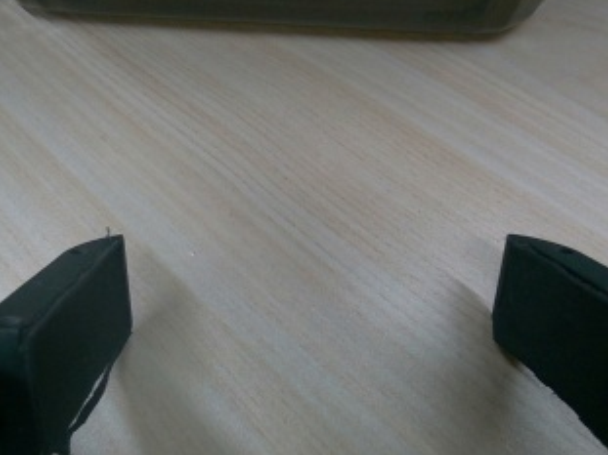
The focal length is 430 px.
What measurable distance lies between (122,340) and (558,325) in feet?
0.276

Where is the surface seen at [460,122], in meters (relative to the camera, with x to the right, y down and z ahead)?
(0.048, -0.032, 0.133)

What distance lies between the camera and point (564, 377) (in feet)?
0.234

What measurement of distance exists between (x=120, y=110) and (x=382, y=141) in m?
0.083

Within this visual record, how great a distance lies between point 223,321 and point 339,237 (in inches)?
1.45

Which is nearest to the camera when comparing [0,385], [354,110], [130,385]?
[0,385]

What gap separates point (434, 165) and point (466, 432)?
0.070m

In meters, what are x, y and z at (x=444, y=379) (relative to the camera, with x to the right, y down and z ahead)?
(0.031, 0.034, 0.097)

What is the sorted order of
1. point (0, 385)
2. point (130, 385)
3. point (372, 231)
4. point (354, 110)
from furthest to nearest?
1. point (354, 110)
2. point (372, 231)
3. point (130, 385)
4. point (0, 385)

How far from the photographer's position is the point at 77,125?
5.07 inches

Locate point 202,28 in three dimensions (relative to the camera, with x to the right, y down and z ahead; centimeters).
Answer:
(-3.7, -7.3, 15.2)

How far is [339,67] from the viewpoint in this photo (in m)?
0.143

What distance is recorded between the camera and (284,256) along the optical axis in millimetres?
110

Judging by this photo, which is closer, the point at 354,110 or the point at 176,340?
the point at 176,340

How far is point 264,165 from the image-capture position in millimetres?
123

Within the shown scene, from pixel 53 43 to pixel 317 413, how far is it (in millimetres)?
152

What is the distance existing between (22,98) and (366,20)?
0.120 m

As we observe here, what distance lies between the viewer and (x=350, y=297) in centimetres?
10.5

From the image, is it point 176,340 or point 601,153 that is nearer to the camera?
point 176,340

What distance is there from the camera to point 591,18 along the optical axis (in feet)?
0.518

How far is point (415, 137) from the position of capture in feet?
0.426

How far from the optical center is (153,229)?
0.369 feet

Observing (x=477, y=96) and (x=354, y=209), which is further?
(x=477, y=96)
